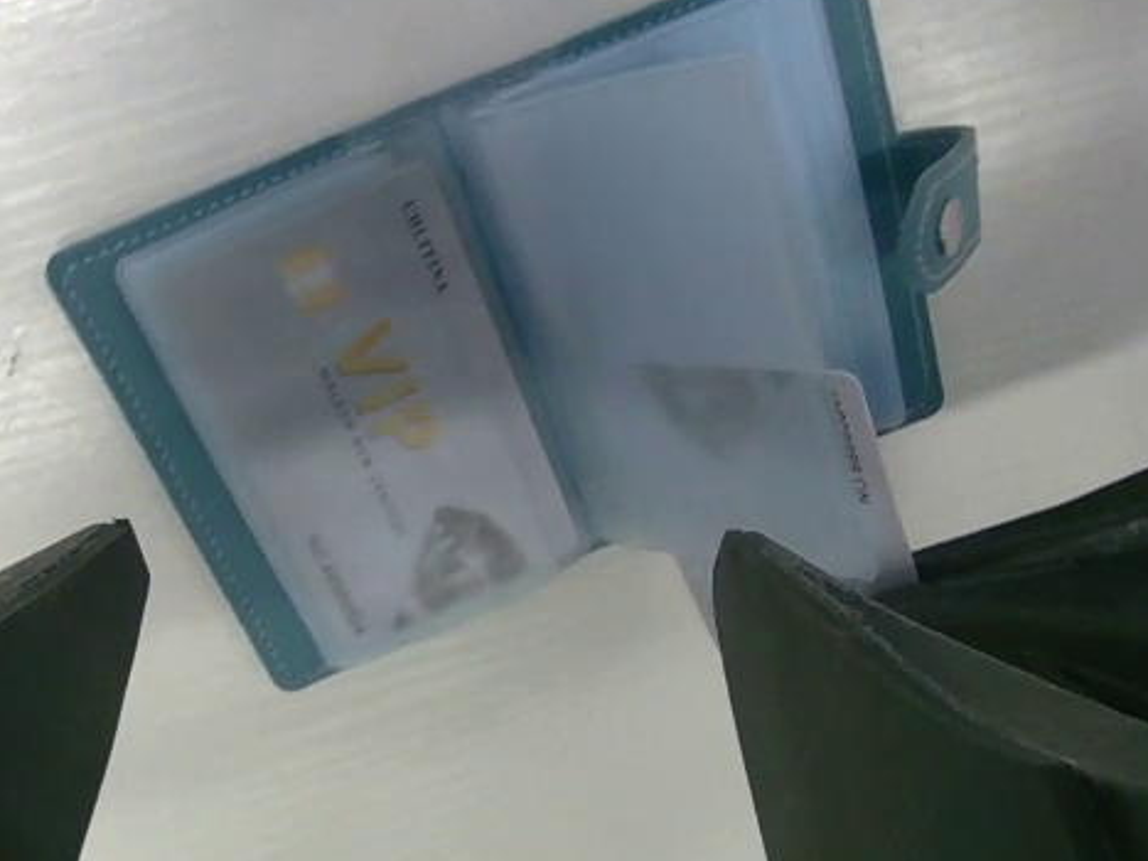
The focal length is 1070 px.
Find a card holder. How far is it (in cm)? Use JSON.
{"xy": [524, 335], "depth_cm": 20.7}
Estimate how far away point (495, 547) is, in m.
0.221
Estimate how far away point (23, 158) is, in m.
0.186
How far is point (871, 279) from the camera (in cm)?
21.3
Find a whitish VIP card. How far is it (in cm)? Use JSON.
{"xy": [308, 306], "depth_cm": 19.5}
